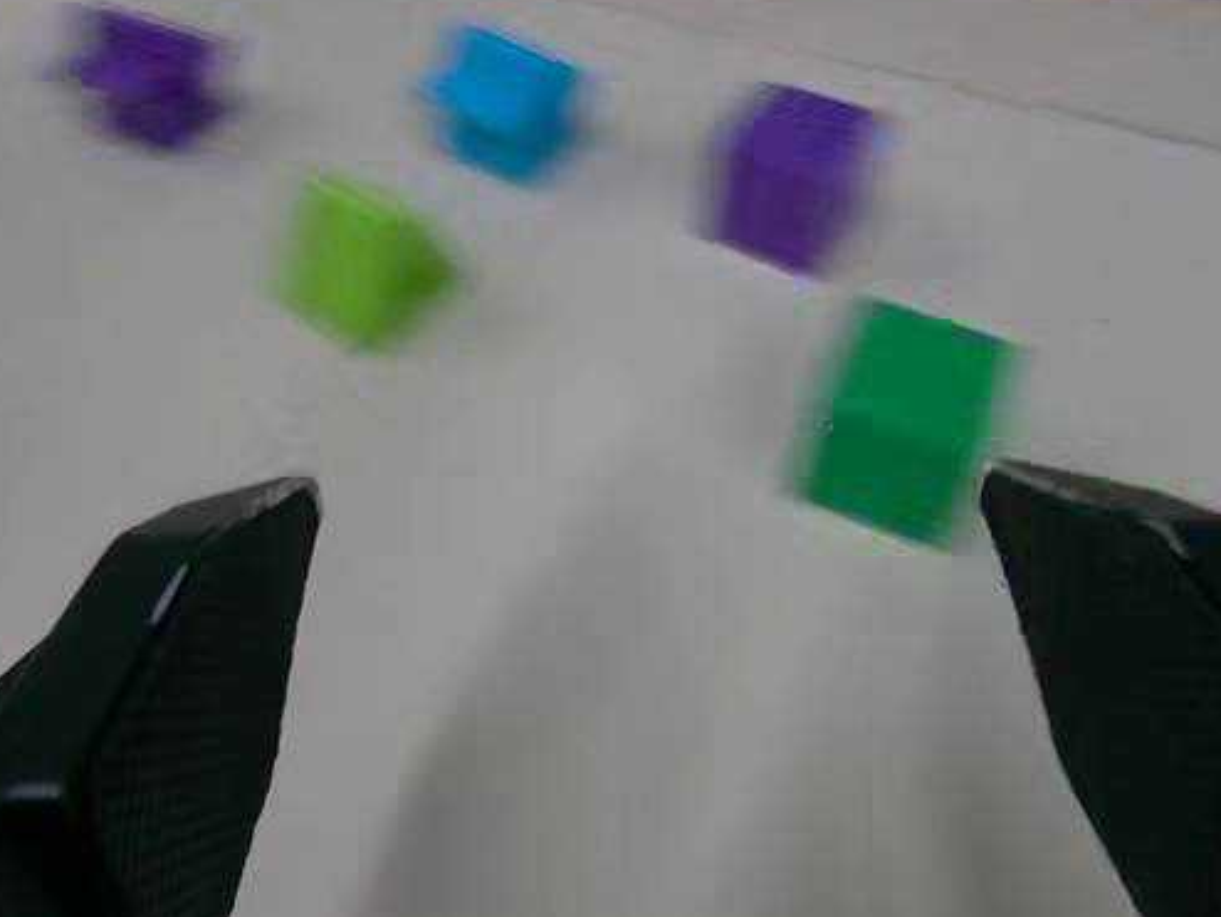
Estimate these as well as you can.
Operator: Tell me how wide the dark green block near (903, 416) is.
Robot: I'd estimate 3.0 cm.
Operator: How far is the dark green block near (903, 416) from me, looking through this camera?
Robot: Roughly 16.4 cm.
